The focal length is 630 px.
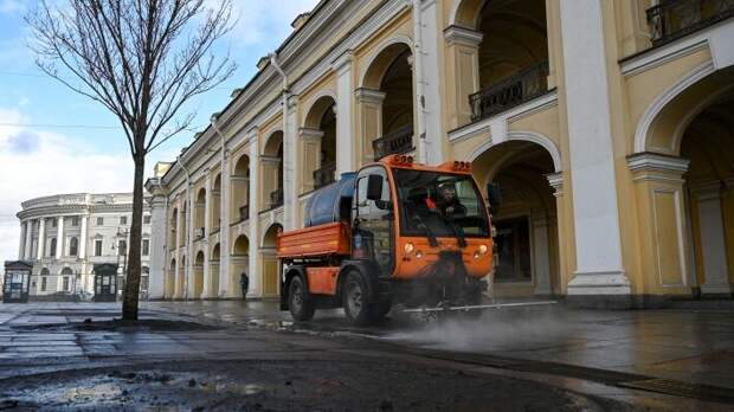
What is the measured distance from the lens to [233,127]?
3634cm

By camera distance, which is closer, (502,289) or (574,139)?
(574,139)

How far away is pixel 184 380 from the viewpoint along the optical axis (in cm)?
453

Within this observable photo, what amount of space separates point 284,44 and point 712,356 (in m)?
24.1

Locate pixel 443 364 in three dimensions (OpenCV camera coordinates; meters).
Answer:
(0.71, 1.48, 5.88)

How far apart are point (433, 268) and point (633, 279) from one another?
14.1ft

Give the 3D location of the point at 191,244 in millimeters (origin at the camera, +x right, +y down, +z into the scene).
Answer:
(-12541, 2745, 44875)

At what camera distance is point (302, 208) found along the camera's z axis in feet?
87.5

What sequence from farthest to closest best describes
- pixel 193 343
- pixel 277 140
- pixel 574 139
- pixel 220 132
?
pixel 220 132 > pixel 277 140 > pixel 574 139 > pixel 193 343

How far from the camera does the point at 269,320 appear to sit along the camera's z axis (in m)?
13.9

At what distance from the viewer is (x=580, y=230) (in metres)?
12.7

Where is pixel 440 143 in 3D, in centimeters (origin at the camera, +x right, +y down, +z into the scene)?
(207, -174, 1762)

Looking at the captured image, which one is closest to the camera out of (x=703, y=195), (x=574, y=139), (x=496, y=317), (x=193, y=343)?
(x=193, y=343)

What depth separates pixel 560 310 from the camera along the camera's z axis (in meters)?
12.0

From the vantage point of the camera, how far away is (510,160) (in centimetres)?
1727

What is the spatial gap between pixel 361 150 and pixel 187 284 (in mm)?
27174

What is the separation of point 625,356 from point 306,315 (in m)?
8.03

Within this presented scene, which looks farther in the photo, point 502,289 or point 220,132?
point 220,132

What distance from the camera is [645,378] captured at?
475cm

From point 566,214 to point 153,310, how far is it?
16173mm

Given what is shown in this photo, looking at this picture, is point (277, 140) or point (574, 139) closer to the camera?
point (574, 139)

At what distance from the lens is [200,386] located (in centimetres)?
428

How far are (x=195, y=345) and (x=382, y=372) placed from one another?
3.70 metres
